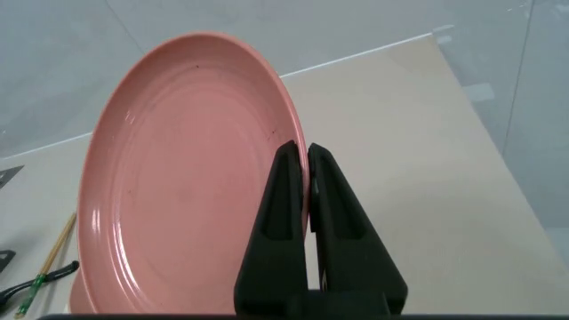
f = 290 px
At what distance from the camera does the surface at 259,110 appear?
14.1 centimetres
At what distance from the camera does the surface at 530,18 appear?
53.1 centimetres
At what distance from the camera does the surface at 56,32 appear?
66.1 centimetres
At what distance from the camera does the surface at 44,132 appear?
95.6 centimetres
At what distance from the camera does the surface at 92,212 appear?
18.0 centimetres
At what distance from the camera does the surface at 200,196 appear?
15.9 centimetres
